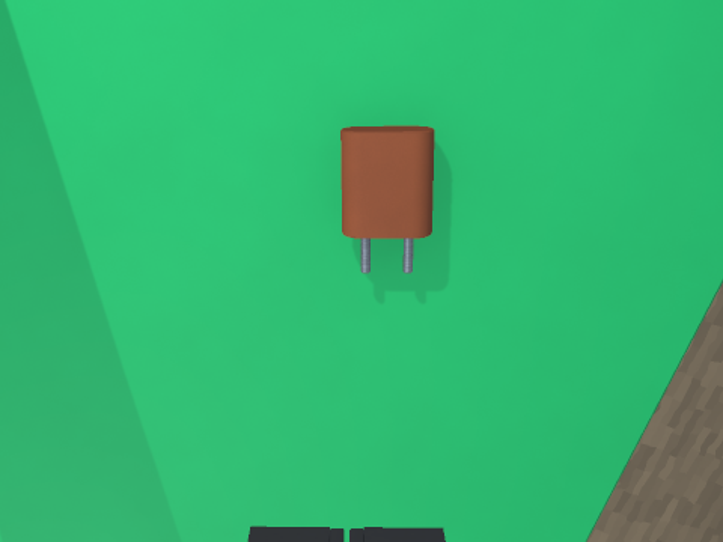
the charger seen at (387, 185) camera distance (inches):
11.9
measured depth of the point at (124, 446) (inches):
14.5
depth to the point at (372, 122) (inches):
12.4
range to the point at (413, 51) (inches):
12.0
